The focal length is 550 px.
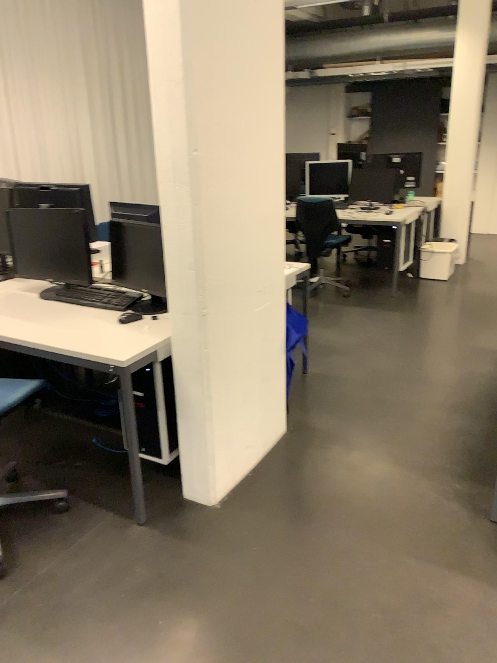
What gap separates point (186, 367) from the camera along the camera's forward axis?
2.18 meters

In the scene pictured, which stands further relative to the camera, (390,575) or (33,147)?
(33,147)

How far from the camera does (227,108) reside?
6.56ft

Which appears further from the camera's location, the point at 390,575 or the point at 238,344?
the point at 238,344

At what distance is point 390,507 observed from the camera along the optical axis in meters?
2.30

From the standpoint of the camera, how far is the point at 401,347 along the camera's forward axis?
13.0 feet

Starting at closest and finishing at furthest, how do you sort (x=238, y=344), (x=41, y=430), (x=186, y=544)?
(x=186, y=544) < (x=238, y=344) < (x=41, y=430)

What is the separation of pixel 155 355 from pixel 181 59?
106 cm

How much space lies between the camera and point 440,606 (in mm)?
1819

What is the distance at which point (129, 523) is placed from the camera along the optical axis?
2234 mm

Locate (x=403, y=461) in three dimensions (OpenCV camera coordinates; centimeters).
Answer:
(75, 65, 262)

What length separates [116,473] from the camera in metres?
2.58

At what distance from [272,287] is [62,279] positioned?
3.74 feet

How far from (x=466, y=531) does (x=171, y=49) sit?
6.75 ft

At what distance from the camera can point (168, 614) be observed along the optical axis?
5.91 ft

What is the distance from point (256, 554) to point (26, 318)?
4.77ft

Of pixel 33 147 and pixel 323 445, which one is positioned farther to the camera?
pixel 33 147

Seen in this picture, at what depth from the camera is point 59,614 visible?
182 cm

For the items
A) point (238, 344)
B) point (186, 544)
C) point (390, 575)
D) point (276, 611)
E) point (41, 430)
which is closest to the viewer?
point (276, 611)

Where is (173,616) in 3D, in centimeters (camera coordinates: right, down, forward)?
(-24, 95, 179)

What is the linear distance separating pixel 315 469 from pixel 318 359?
4.30 feet

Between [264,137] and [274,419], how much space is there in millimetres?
1332

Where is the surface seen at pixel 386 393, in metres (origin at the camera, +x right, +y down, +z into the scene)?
(0.83, 0.42, 3.30)
